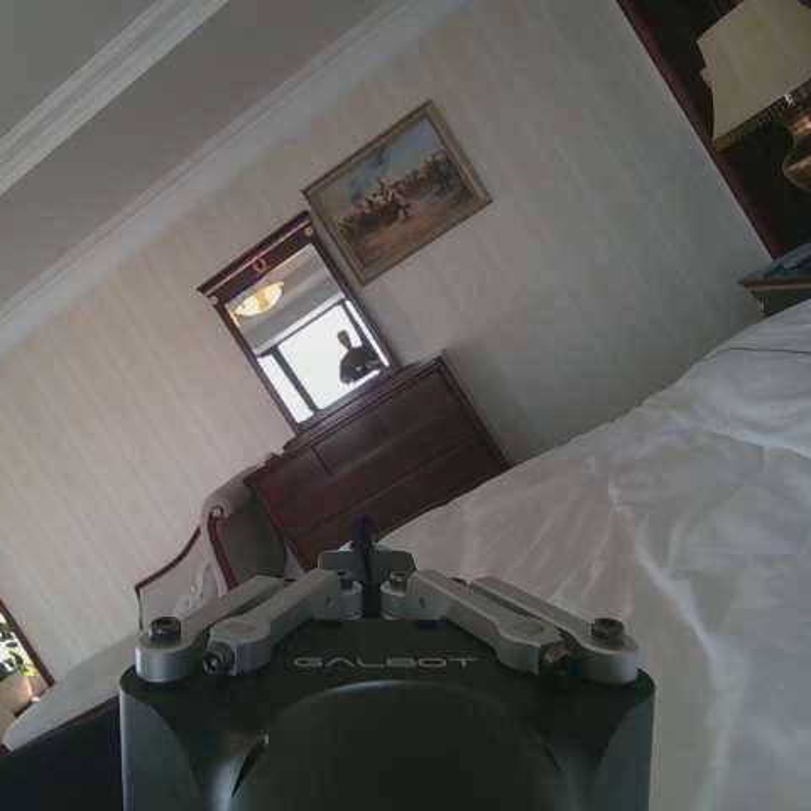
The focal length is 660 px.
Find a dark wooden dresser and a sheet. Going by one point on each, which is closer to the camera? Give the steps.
Dark wooden dresser: at (408, 446), depth: about 314.7 cm
Sheet: at (707, 519), depth: about 85.5 cm
Comparison: 85.5 < 314.7
Closer: sheet
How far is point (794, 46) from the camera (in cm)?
181.8
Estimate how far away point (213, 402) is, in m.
3.827
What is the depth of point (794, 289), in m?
1.902
